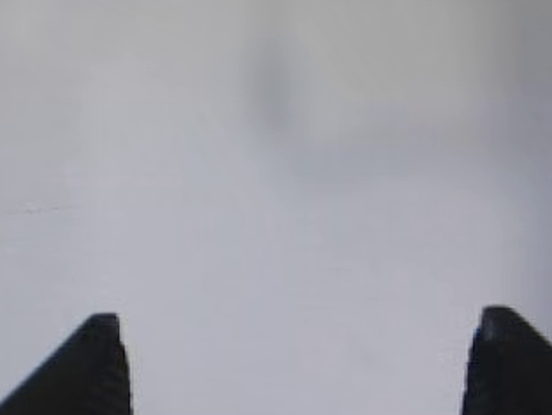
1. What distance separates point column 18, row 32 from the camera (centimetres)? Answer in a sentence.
From the viewpoint of this photo, point column 18, row 32 is 36.2 cm away.
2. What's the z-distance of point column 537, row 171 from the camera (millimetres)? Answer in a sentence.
Point column 537, row 171 appears at a camera distance of 328 mm.
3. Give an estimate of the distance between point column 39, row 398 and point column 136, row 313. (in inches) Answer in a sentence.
The segment joining point column 39, row 398 and point column 136, row 313 has a length of 10.9 in.
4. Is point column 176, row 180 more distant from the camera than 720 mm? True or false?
False
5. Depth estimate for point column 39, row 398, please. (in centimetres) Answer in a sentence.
Point column 39, row 398 has a depth from the camera of 9.4 cm.
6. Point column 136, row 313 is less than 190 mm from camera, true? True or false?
False
